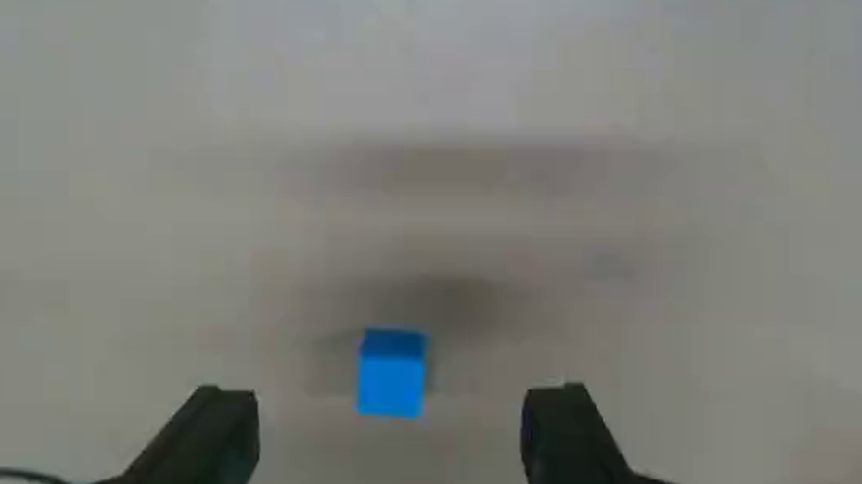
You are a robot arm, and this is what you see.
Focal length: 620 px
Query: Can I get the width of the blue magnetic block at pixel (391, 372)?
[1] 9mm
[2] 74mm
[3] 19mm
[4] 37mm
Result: [4] 37mm
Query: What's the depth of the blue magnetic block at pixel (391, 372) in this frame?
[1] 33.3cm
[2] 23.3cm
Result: [1] 33.3cm
